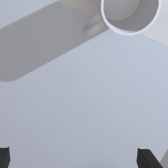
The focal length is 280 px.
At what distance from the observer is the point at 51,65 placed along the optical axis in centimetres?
46.6

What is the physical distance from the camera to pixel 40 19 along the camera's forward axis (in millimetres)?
439

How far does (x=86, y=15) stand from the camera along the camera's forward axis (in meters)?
0.439

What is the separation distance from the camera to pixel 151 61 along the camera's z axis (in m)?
0.471

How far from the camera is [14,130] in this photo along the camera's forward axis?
0.508 meters

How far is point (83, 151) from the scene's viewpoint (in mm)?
532

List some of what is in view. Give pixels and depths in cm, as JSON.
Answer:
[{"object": "mug", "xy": [124, 4], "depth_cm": 43.2}]

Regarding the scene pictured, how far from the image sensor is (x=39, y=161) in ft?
1.762

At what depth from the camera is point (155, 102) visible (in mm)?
499
